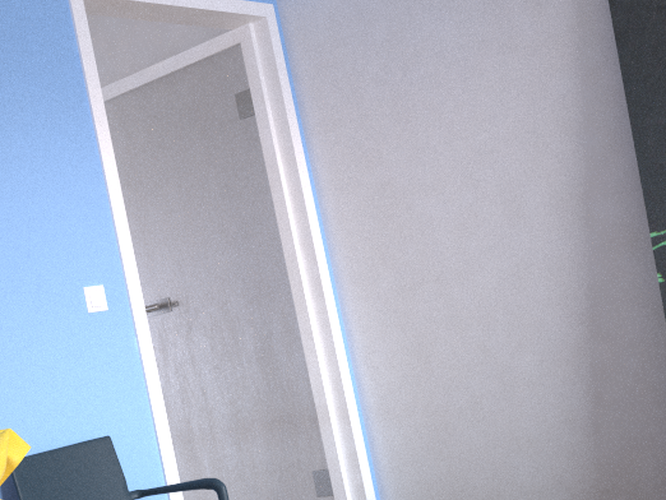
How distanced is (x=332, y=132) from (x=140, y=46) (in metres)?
1.11

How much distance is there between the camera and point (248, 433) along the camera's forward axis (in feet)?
14.8

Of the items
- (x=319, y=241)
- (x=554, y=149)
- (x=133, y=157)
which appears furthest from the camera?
(x=133, y=157)

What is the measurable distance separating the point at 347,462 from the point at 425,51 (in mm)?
1538

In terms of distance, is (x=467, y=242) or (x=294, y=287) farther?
(x=294, y=287)

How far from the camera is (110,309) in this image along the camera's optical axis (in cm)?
346

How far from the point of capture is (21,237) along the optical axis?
325 centimetres

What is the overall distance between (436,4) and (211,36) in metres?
1.07

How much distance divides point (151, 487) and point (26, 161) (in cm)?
107

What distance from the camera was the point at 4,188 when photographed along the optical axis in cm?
324

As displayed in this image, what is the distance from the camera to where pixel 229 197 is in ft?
14.8

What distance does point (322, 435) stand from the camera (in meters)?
4.31

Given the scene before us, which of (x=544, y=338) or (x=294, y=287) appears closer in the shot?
(x=544, y=338)

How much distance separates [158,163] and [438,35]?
52.4 inches

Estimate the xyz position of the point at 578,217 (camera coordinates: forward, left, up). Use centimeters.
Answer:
(377, -79, 10)

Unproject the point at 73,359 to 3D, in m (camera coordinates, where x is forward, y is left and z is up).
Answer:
(3.31, 0.77, -0.33)

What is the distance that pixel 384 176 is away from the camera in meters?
4.21

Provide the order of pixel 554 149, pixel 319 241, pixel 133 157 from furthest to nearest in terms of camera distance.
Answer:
pixel 133 157 → pixel 319 241 → pixel 554 149

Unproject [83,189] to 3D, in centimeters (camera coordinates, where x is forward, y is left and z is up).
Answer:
(348, 78, 19)

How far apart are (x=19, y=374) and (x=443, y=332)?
1604mm

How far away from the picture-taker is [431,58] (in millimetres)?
4060

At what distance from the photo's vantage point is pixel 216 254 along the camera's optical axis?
4561 mm

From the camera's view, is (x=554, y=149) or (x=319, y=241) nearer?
(x=554, y=149)
